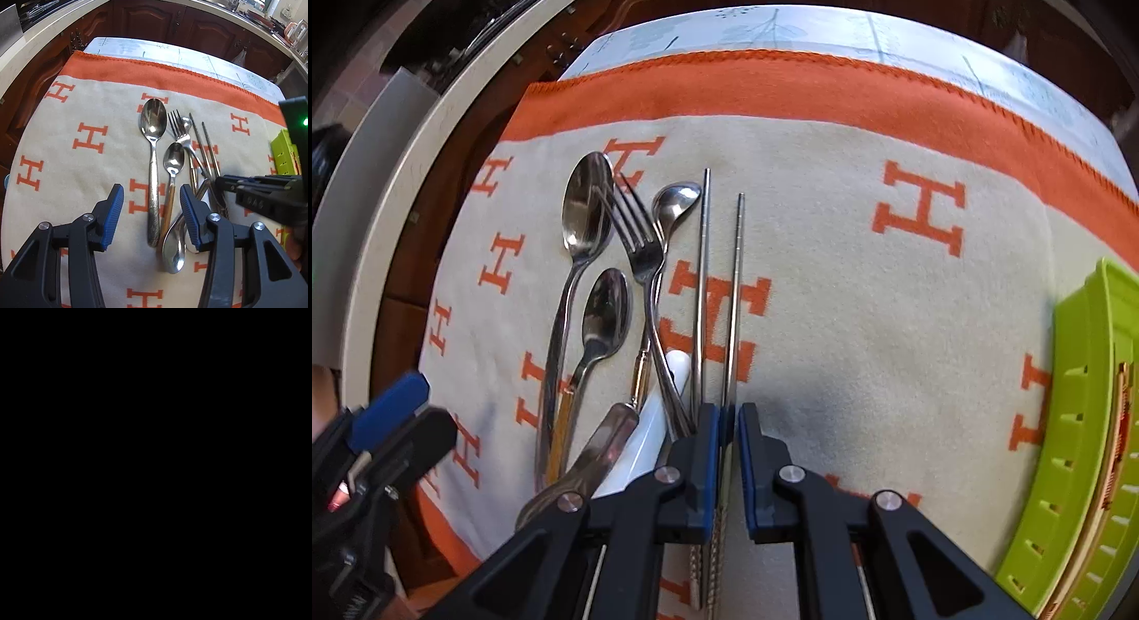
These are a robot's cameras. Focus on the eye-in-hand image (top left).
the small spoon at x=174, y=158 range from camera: 213 mm.
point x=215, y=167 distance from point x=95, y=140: 181 mm.
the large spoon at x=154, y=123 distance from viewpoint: 218 mm.
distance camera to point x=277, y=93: 384 mm.
